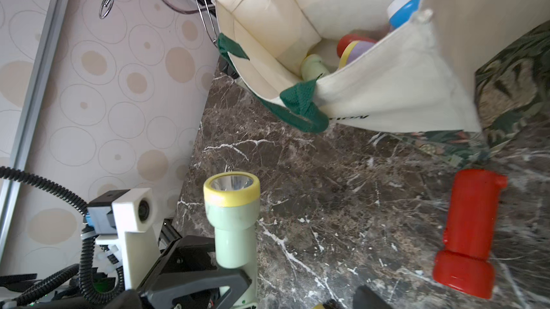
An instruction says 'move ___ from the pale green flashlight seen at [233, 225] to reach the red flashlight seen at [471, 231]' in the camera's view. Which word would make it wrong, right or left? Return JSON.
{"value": "left"}

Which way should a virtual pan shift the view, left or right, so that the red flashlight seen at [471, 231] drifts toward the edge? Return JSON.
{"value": "left"}

